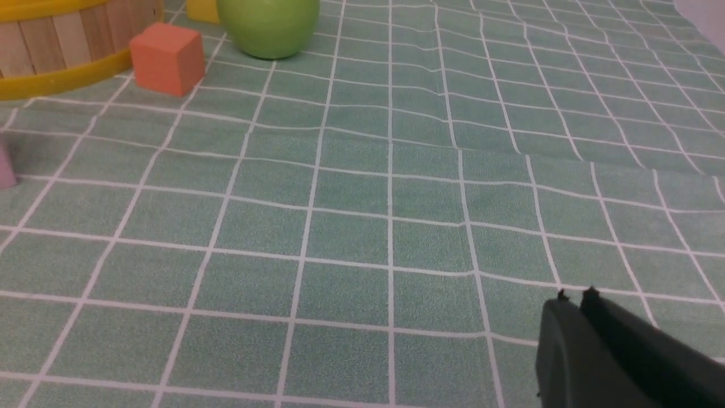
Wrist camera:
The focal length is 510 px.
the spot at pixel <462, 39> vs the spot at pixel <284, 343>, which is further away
the spot at pixel <462, 39>
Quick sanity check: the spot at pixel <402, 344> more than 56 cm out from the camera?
nope
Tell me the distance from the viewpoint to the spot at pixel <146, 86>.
37.1 cm
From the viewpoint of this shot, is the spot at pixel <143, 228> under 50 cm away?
yep
